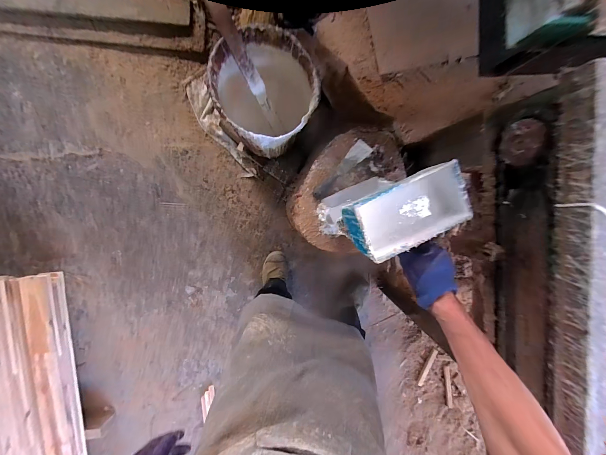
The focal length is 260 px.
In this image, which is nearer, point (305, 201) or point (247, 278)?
point (305, 201)

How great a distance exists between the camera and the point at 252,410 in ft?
1.552

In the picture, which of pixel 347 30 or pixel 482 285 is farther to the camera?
pixel 347 30

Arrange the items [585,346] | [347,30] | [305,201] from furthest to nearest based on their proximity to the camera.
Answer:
[347,30], [305,201], [585,346]

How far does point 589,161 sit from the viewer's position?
1.060 ft

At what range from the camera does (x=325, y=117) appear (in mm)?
1035

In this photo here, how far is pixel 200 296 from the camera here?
3.782 ft

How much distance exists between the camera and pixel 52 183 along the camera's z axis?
106.9cm

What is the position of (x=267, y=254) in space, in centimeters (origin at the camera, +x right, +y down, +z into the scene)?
(-15.3, 11.9, 115.7)

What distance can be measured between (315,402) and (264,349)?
0.159m

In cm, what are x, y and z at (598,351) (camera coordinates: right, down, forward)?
(38.0, 15.9, 34.0)

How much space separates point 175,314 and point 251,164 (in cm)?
72.6

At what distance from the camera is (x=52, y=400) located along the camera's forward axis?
980mm

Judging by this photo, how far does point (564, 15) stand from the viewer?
0.362 m

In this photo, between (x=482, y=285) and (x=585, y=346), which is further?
(x=482, y=285)

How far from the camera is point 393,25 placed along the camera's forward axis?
1.170 m

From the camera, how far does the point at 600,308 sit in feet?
1.094

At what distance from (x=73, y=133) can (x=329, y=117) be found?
1049mm

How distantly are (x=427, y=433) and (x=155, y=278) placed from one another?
148.1 cm

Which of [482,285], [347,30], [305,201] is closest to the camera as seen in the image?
[482,285]

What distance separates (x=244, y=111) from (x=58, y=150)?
0.807 metres

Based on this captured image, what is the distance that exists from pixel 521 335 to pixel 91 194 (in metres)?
1.440

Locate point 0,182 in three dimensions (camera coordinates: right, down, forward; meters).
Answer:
(-1.220, -0.181, 1.068)
